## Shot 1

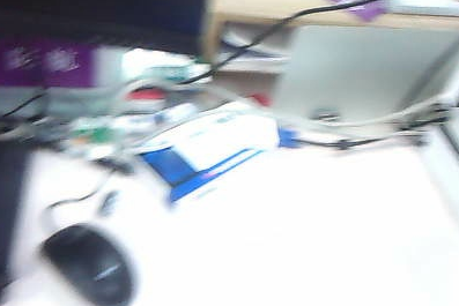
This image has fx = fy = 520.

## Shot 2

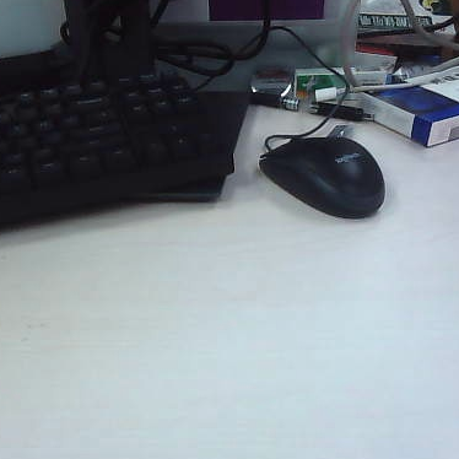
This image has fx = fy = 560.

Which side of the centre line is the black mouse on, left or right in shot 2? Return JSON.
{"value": "right"}
